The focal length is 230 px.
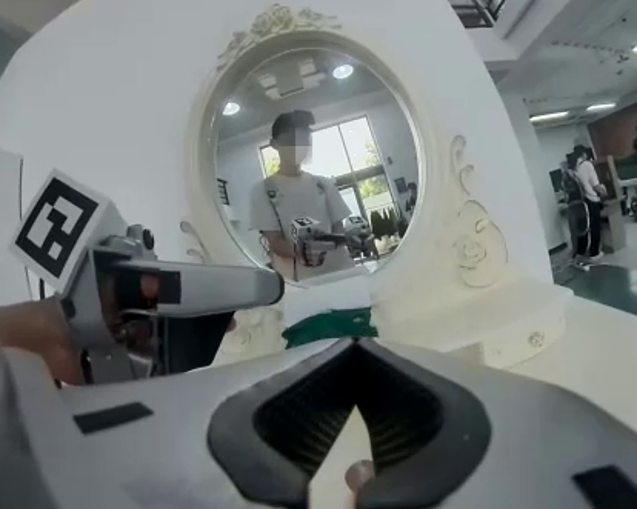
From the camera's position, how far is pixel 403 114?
1.263 ft

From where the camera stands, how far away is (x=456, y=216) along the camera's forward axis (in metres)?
0.378

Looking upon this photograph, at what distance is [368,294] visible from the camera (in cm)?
37.5

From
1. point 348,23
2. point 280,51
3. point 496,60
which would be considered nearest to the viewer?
point 348,23

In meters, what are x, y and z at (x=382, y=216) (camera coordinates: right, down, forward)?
(0.120, -0.072, 0.425)

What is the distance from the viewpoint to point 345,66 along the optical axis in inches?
15.82

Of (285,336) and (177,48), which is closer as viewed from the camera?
(285,336)

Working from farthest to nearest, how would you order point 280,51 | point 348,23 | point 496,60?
point 496,60 > point 280,51 > point 348,23

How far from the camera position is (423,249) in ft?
1.303

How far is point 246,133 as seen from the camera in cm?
46.4

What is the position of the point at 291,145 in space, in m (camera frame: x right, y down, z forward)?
(-0.062, -0.224, 0.454)

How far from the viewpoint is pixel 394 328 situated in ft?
1.341

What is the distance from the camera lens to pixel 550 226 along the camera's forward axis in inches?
93.92

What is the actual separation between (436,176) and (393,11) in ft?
1.400

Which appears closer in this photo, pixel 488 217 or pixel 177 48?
pixel 488 217

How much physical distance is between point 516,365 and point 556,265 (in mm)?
2775

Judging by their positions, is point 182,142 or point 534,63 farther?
point 534,63

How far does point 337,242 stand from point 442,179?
23.5 cm

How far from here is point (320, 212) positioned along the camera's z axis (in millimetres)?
457

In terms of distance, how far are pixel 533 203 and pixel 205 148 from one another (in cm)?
73.5

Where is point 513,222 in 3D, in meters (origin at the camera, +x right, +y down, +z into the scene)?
(0.388, -0.054, 0.364)

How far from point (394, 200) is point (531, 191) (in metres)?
0.328

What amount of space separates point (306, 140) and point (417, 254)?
0.319 metres
